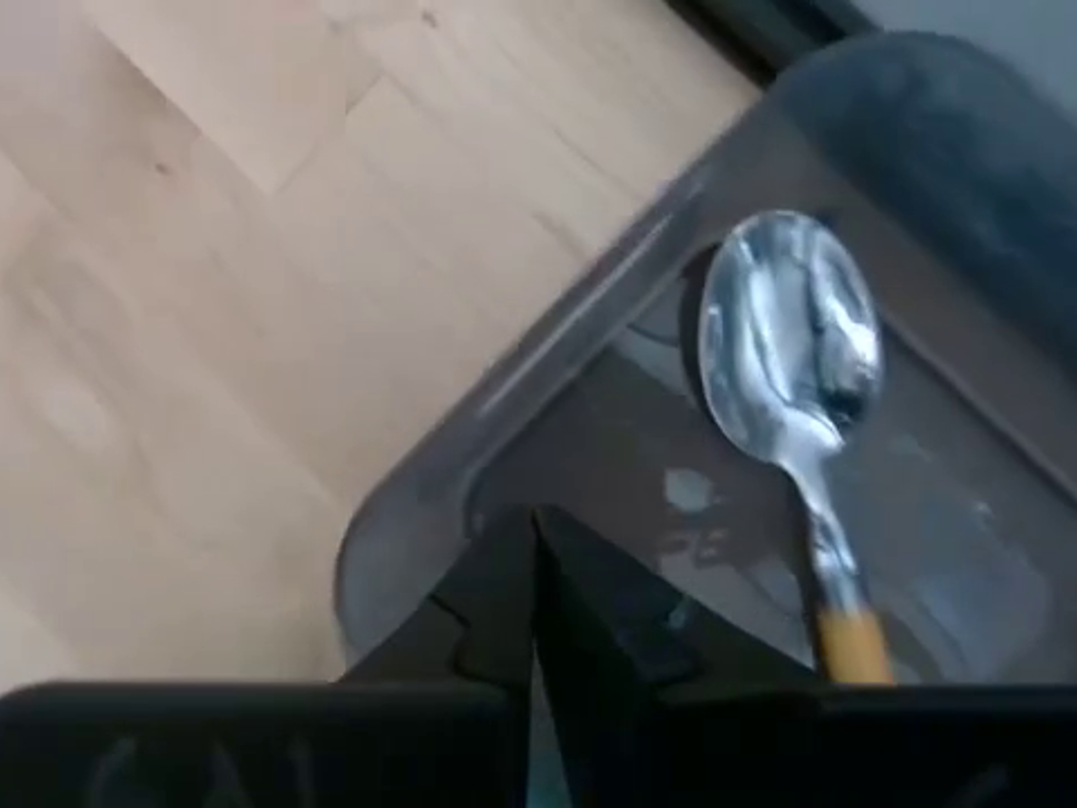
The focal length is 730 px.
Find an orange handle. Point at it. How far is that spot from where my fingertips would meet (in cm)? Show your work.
Where the fingertips would meet: at (527, 534), depth ≈ 10.9 cm
Orange handle: at (853, 647), depth ≈ 17.4 cm
Forward = object depth - fingertip depth = 17.4 - 10.9 = 6.5 cm
Right of the fingertips ≈ 8.5 cm
Down from the fingertips ≈ 3.9 cm
Straight-line distance = √(forward² + right² + down²) = √(6.5² + 8.5² + 3.9²) = 11.4 cm
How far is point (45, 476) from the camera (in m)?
0.22
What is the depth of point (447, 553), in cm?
20.1
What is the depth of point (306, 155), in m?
0.21
